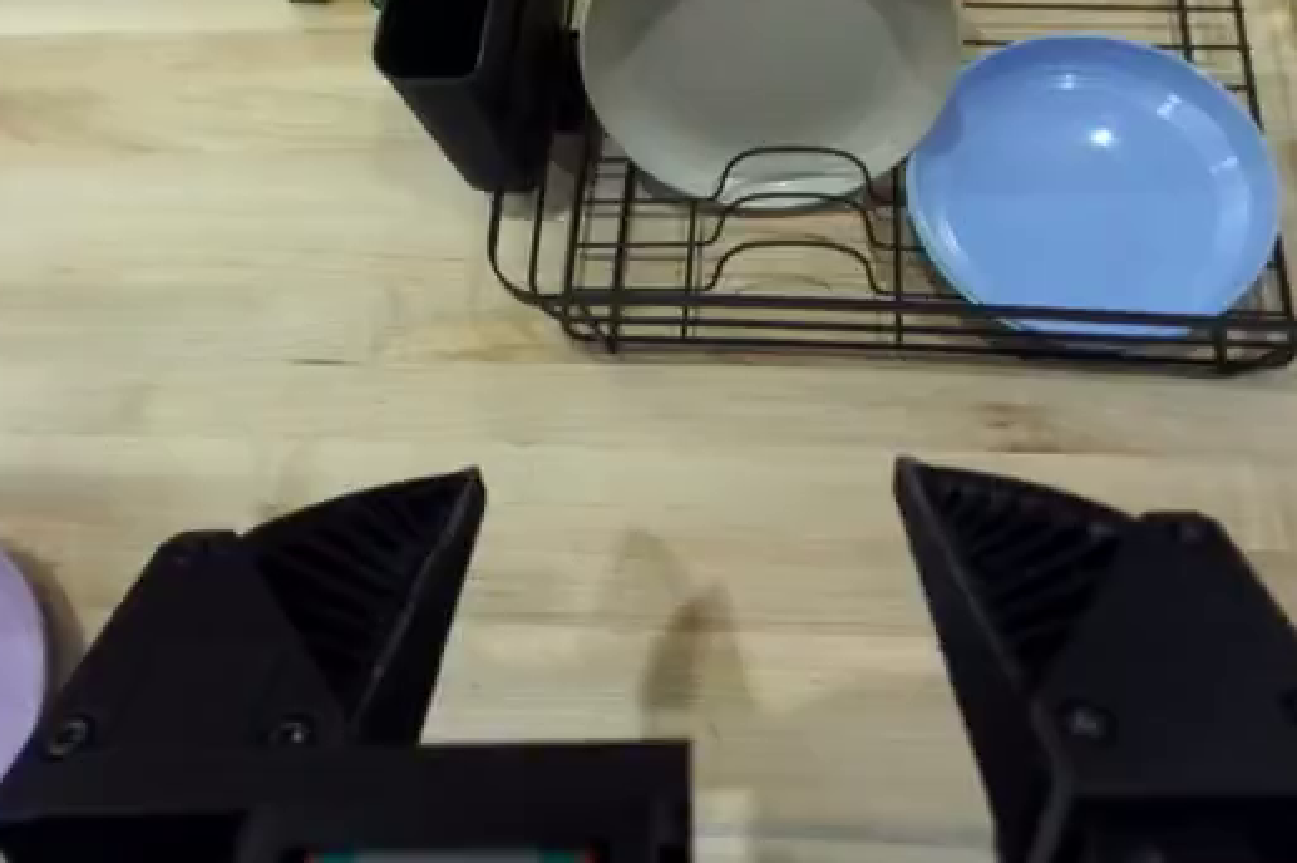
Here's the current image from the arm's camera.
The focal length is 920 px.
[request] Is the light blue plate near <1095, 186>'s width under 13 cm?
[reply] Nope.
